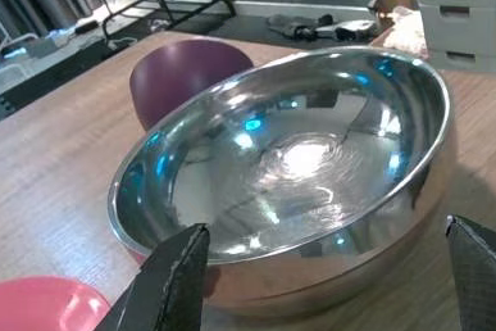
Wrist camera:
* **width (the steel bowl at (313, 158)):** 5.7 inches
